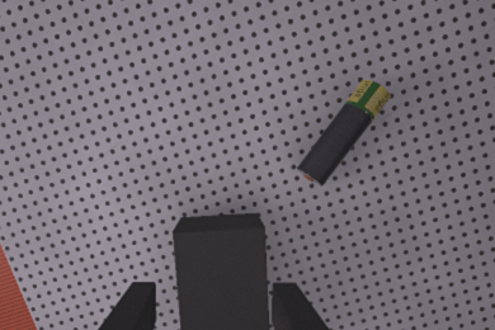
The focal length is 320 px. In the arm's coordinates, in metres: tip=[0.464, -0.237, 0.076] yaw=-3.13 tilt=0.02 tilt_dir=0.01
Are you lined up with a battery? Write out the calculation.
Battery: pixel (344, 131)
Where the gripper would land: (216, 245)
Error right in the picture ≈ 0.080 m
Error up in the picture ≈ 0.068 m
Picture right, in the arm's axes = (cos(yaw), sin(yaw)) = (cos(-3.13), sin(-3.13)) = (-1.000, -0.012)
Picture up, in the arm's axes = (-sin(yaw), cos(yaw)) = (0.012, -1.000)
Move = error right × picture right + error up × picture up = 0.080 × (-1.000, -0.012) + 0.068 × (0.012, -1.000) = (-0.079, -0.069) m
Target = tip + move = (0.464, -0.237) + (-0.079, -0.069) = (0.385, -0.306) m
Distance to move = √((-0.079)² + (-0.069)²) = 0.105 m
Lined up (within 0.02 m)? 0.105 ≥ 0.02, so no
